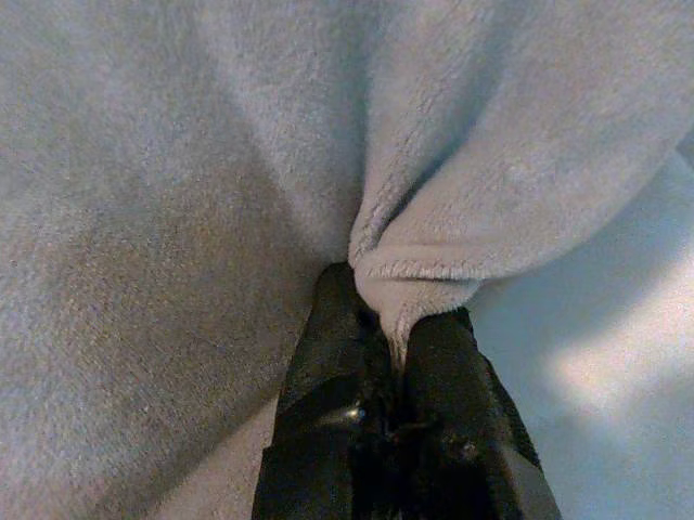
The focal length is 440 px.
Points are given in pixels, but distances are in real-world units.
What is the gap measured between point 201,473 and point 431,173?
0.070 m

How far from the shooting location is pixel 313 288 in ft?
0.287

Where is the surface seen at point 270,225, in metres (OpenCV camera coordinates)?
(-0.014, -0.005, 0.082)

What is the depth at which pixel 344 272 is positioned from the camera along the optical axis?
0.268 feet

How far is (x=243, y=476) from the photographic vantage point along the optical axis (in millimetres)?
78

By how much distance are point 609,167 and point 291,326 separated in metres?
0.062

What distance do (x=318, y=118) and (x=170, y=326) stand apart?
0.045 m

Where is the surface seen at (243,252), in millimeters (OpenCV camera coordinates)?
(-19, 0, 82)

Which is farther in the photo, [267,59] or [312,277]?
[312,277]

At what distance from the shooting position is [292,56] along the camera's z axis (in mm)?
67

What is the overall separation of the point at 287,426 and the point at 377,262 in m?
0.028

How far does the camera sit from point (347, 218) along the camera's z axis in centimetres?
8.2

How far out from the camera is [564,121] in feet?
0.215

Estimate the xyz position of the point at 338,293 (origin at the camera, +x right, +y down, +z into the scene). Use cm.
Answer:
(-0.1, 0.7, 7.5)

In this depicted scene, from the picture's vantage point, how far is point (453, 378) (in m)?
0.062

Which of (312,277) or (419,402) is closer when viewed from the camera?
(419,402)

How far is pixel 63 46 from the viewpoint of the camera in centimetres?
6.8

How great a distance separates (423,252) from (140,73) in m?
0.052

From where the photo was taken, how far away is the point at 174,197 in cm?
7.5
